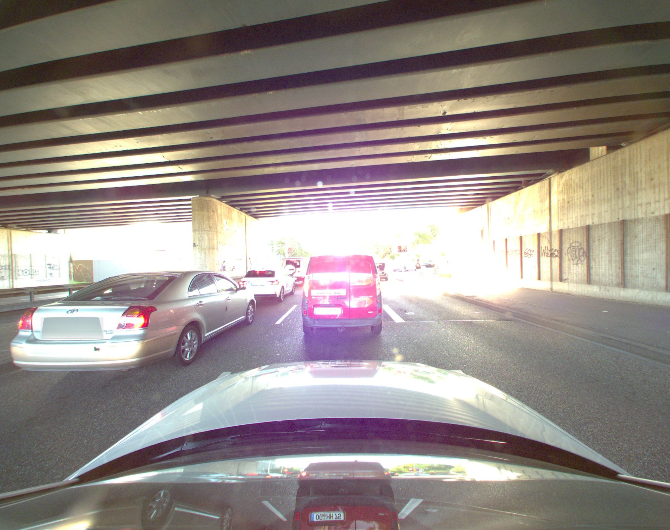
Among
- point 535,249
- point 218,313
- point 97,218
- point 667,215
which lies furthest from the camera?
point 97,218

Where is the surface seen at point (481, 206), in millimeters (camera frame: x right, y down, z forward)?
(8857, -3503, 15127)

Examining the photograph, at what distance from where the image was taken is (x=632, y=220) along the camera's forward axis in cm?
720

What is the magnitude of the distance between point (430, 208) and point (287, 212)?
10.5 m

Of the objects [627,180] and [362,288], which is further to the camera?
[627,180]

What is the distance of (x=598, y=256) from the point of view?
819 centimetres

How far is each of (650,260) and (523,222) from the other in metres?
5.12

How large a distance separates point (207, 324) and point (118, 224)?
78.2 feet

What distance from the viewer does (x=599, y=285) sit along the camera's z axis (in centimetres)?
818

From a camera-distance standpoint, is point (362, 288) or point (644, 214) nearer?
point (362, 288)

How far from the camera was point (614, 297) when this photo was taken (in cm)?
772

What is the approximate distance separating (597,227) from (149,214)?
2454 cm

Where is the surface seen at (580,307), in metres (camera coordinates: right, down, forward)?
(6.76, 1.15, 6.82)

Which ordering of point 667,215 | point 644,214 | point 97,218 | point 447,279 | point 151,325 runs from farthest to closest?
1. point 97,218
2. point 447,279
3. point 644,214
4. point 667,215
5. point 151,325

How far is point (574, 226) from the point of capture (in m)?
9.05

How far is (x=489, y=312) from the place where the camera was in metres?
7.62

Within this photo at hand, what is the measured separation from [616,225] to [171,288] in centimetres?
1190

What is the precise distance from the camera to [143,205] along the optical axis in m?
15.3

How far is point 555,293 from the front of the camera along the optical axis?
9.47 metres

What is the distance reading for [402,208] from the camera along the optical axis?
18355 millimetres

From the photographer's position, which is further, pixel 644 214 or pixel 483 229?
pixel 483 229

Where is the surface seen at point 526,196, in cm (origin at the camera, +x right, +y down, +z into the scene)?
(872, -307, 1136)

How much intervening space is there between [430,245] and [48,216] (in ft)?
235
